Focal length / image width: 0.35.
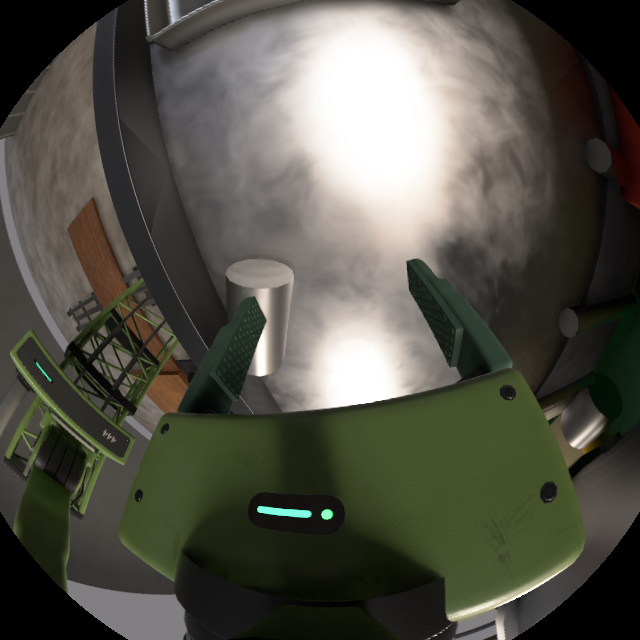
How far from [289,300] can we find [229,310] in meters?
0.064

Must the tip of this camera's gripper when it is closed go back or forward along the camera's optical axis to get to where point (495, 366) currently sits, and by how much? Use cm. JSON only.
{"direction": "back", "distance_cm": 9.2}

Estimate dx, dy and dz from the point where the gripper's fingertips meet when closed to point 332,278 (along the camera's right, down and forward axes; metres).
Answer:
(0.007, -0.029, 0.111)

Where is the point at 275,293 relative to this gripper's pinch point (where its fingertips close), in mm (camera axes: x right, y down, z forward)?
(-48, -6, 56)

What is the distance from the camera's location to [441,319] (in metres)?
0.087

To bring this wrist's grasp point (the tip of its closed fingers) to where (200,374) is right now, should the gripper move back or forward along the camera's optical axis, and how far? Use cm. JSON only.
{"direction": "back", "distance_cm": 5.3}

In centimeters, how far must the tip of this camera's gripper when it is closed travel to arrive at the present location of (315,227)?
11.1

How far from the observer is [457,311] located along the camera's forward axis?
7.8 cm

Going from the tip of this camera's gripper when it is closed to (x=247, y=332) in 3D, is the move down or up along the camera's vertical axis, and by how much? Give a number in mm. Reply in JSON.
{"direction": "down", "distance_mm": 26}

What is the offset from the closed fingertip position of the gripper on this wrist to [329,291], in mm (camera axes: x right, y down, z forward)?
(4, -15, 121)

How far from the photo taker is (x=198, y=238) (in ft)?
0.757

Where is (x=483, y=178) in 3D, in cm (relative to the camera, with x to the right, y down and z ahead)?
(18.1, -15.6, 16.7)

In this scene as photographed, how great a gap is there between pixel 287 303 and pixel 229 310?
61 millimetres

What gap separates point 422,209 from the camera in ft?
0.657

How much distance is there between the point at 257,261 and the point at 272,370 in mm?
131

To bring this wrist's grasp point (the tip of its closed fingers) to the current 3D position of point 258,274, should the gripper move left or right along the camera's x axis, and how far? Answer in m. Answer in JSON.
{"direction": "left", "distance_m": 0.068}

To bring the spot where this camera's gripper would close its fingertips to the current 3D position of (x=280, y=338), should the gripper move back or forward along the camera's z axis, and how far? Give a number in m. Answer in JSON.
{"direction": "forward", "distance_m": 0.101}

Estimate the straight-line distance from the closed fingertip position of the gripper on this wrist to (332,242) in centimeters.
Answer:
10.7

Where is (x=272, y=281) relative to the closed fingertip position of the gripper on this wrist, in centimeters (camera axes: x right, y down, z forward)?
(-5.2, -1.8, 6.0)

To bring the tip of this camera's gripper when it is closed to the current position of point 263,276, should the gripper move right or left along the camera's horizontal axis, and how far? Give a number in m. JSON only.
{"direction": "left", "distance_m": 0.062}
